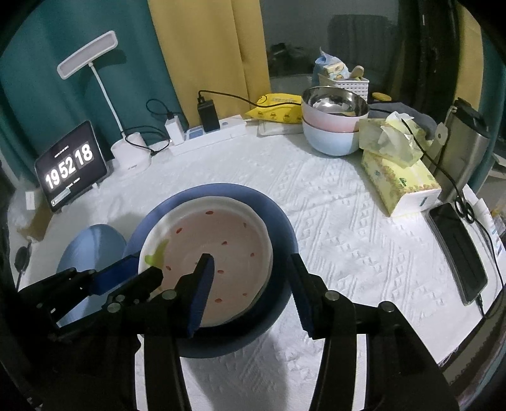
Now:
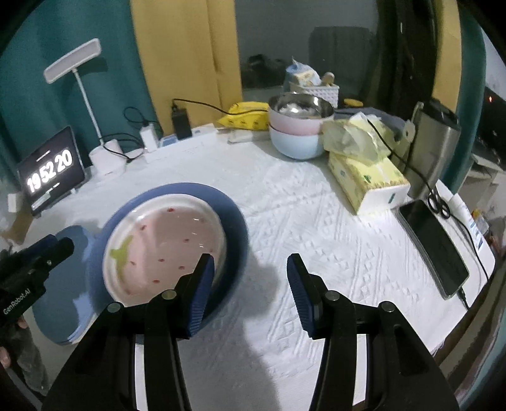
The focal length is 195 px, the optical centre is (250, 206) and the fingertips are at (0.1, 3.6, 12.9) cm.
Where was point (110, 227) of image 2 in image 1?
[143, 230]
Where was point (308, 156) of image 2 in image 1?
[342, 153]
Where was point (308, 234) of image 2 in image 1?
[344, 236]
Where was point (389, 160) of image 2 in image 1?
[422, 162]
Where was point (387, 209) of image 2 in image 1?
[418, 211]
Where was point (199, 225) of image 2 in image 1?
[240, 228]
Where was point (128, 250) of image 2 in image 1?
[164, 254]
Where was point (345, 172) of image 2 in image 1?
[381, 173]
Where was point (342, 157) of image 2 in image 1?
[377, 157]
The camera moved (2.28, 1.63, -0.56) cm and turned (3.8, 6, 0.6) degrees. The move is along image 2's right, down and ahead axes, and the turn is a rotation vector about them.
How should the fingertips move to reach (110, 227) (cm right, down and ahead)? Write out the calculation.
Match in image 1: (143, 230)
Lens distortion: large, but it has little effect on this depth
With the camera's turn undone = (143, 230) rotated by (-3.8, -6, -0.6) degrees = (114, 247)
Parallax in y = 247 - 227 = 20 px
Pixels from centre = 247 - 206 = 41 px
Depth = (focal length × move down - pixels from centre × move ahead) / parallax = (195 × 1.63 - 41 × (-0.56)) / 20 = (317.85 - (-22.96)) / 20 = 340.81 / 20 = 17.0 cm
Right of the camera ≈ -15.1 cm
Down from the camera ≈ 2.3 cm
From the fingertips = (right, down, depth) - fingertips = (-15.1, 2.3, 17.0) - (0.1, 3.6, 12.9) = (-15.2, -1.3, 4.1) cm
Between the fingers? no
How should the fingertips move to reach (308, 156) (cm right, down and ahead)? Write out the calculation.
Match in image 1: (342, 153)
Lens distortion: too large to triangulate
Depth by eye ≈ 32.5 cm
Right of the camera ≈ 10.2 cm
Down from the camera ≈ -8.7 cm
From the fingertips = (right, down, depth) - fingertips = (10.2, -8.7, 32.5) - (0.1, 3.6, 12.9) = (10.1, -12.3, 19.6) cm
Between the fingers? no
